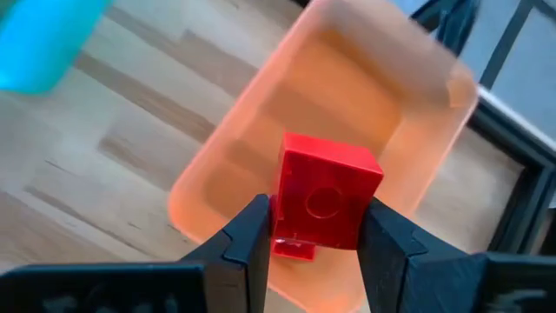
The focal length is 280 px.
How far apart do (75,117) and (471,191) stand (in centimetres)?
33.9

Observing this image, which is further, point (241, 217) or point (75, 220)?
point (75, 220)

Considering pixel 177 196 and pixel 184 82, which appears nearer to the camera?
pixel 177 196

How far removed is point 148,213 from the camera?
20.8 centimetres

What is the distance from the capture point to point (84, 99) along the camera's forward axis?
0.204 metres

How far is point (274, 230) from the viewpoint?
9.2cm

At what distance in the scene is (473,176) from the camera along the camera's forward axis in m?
0.265

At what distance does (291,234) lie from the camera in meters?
0.093

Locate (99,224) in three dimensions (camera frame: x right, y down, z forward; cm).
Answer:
(-13.2, 4.8, 20.1)

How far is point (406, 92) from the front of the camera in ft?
0.786

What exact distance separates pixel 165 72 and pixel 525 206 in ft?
1.109

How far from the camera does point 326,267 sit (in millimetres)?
231

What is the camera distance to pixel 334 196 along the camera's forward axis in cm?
8.8

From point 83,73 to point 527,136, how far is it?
37.6 centimetres

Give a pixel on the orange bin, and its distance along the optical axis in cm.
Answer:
(381, 113), 24.7 cm

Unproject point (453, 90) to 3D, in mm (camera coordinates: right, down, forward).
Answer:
(122, -48, 202)

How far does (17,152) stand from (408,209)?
266 millimetres

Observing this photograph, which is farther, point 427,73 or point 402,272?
point 427,73

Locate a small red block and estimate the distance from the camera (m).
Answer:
(326, 196), 0.088 m
